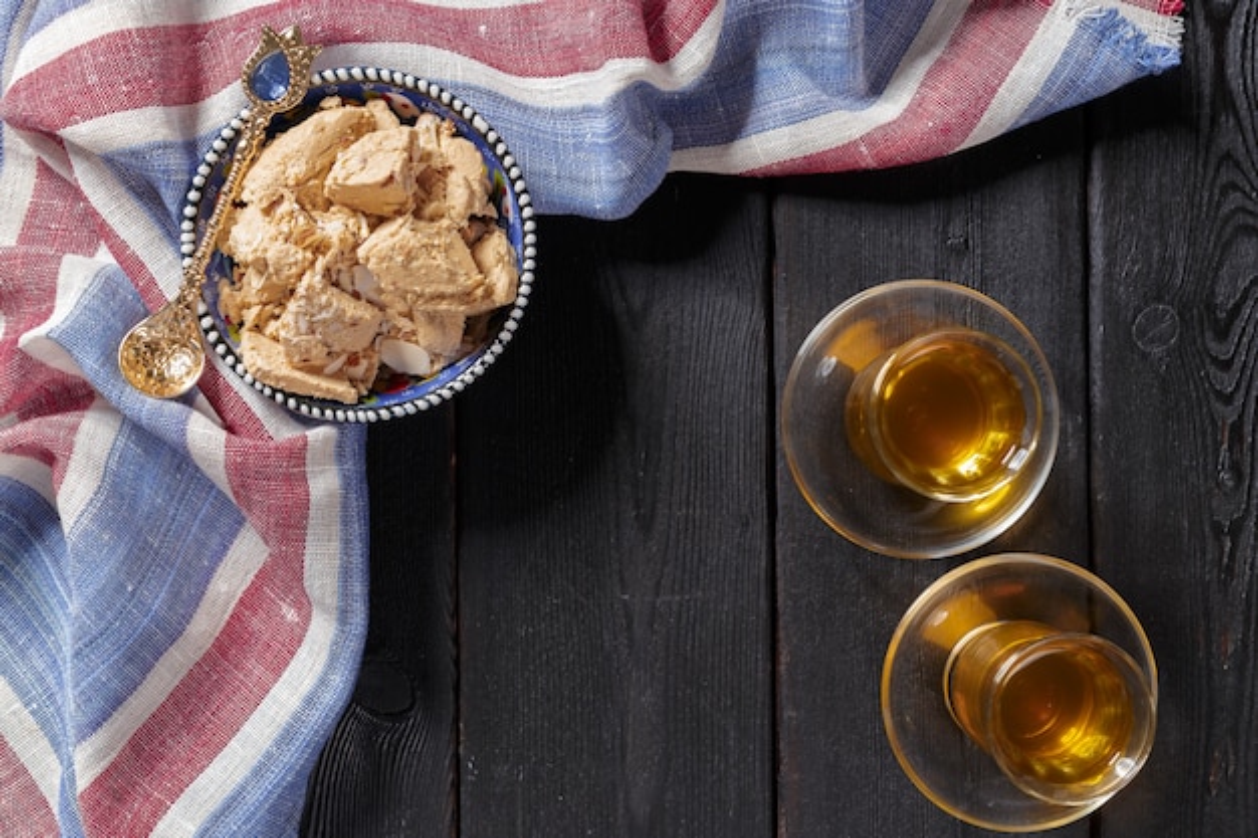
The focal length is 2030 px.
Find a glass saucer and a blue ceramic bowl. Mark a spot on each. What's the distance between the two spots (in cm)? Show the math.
Glass saucer: at (843, 465), depth: about 74.3 cm
Blue ceramic bowl: at (406, 111), depth: about 71.3 cm
Difference in the image plane: about 20.1 cm
Depth difference = 74.3 - 71.3 = 3.0 cm
Total distance = sqrt(difference in the image plane^2 + depth difference^2) = sqrt(20.1^2 + 3.0^2) = 20.3 cm
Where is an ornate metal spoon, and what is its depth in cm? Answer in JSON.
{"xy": [175, 324], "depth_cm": 71.2}
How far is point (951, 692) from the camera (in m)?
0.744
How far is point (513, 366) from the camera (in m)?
0.764
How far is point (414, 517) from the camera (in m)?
0.763
